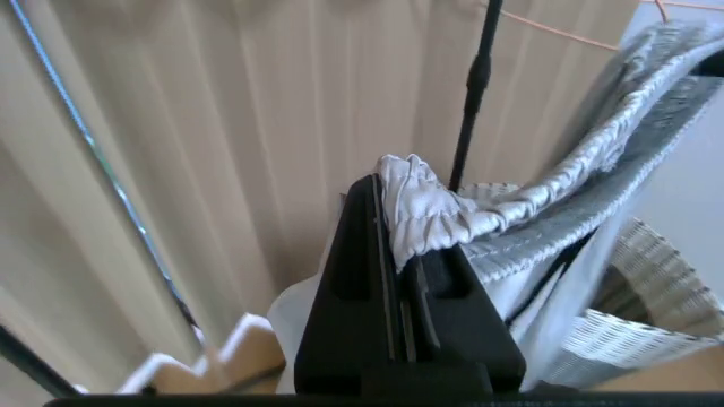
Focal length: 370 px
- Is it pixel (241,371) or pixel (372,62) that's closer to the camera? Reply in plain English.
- Pixel (372,62) is closest.
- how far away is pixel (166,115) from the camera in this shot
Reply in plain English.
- Around 67.0cm.
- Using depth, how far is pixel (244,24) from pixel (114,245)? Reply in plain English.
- Around 50.6cm.
